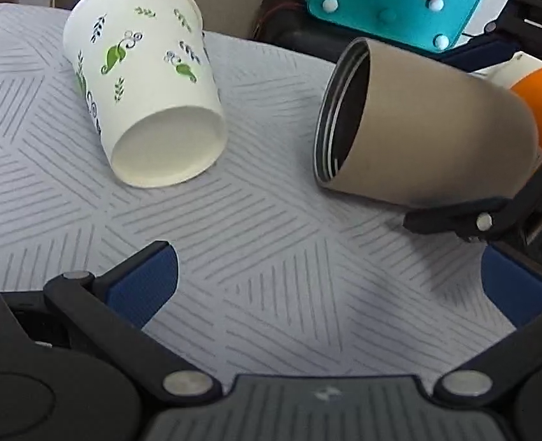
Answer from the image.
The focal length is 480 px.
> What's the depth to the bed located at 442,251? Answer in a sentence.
I don't see any bed in this image.
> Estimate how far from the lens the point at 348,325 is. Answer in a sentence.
The depth is 19.3 centimetres.
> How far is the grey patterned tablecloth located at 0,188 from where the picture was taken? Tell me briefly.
Close to 18.2 centimetres.
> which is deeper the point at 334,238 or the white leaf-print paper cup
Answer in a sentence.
I'd go with the point at 334,238.
